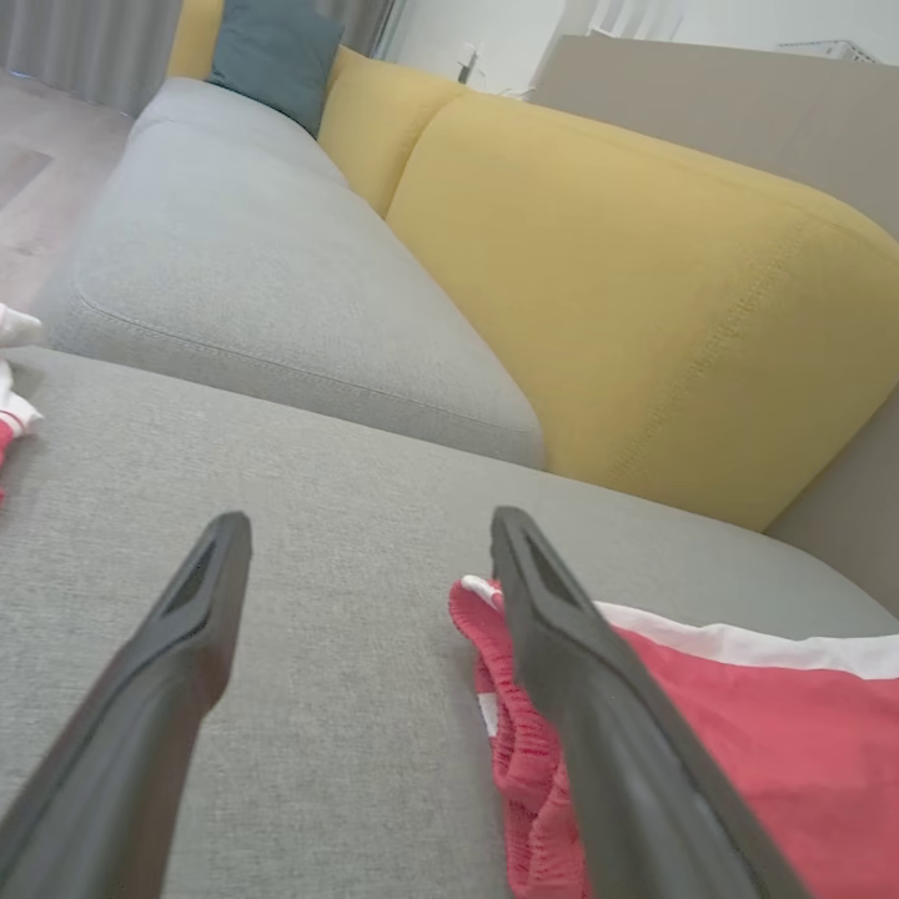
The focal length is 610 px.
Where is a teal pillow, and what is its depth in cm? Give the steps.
Pixel: (275, 51)
Edge pixels: (216, 45), (328, 72)
Size in the image = sqrt((328 - 216)**2 + (72 - 45)**2) = 115 px
Real size ~ 43.7 cm
Depth = focal length * real size / size in the image = 610 * 43.7 / 115 = 231.8 cm
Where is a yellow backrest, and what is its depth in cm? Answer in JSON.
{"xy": [692, 301], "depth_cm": 63.5}
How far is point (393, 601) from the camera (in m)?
0.282
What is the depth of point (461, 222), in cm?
114.8
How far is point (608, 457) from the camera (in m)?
0.708
